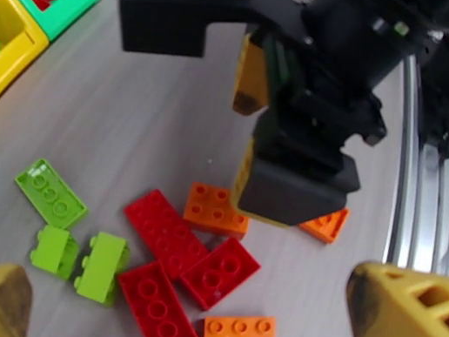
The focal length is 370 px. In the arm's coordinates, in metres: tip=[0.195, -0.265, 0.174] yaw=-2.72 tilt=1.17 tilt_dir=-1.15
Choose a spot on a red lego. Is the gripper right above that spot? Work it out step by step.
Red lego: pixel (165, 327)
Spot straight below the gripper: (182, 334)
Gap right in the picture ~ -0.011 m
Gap up in the picture ~ 0.005 m
Picture right, in the arm's axes = (cos(yaw), sin(yaw)) = (cos(-2.72), sin(-2.72)) = (-0.912, -0.409)
Picture up, in the arm's axes = (-sin(yaw), cos(yaw)) = (0.409, -0.912)
Move = gap right * picture right + gap up * picture up = -0.011 * (-0.912, -0.409) + 0.005 * (0.409, -0.912) = (0.012, 0.000) m
Goal = tip + move = (0.195, -0.265) + (0.012, 0.000) = (0.207, -0.265) m
Distance to move = sqrt(0.012**2 + 0.000**2) = 0.012 m
Lined up (within 0.02 m)? 0.012 < 0.02, so yes
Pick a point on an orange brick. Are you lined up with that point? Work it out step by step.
Orange brick: pixel (209, 213)
Spot straight below the gripper: (182, 334)
Gap right in the picture ~ 0.019 m
Gap up in the picture ~ 0.090 m
Picture right, in the arm's axes = (cos(yaw), sin(yaw)) = (cos(-2.72), sin(-2.72)) = (-0.912, -0.409)
Picture up, in the arm's axes = (-sin(yaw), cos(yaw)) = (0.409, -0.912)
Move = gap right * picture right + gap up * picture up = 0.019 * (-0.912, -0.409) + 0.090 * (0.409, -0.912) = (0.019, -0.090) m
Goal = tip + move = (0.195, -0.265) + (0.019, -0.090) = (0.214, -0.355) m
Distance to move = sqrt(0.019**2 + (-0.090)**2) = 0.092 m
Lined up (within 0.02 m)? 0.092 >= 0.02, so no
